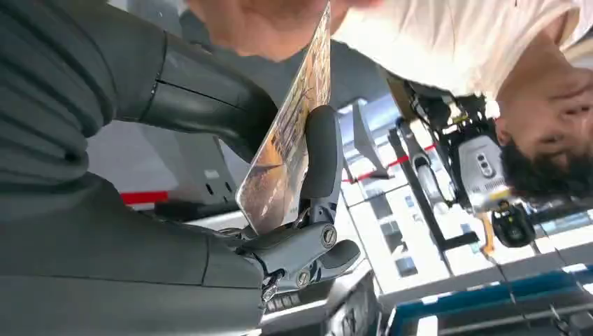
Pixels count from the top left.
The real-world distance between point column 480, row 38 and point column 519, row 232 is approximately 1.60 metres.
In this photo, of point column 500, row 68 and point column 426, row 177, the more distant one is point column 426, row 177.
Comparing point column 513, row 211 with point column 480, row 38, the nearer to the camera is point column 480, row 38.
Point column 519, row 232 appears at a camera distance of 1.73 metres.
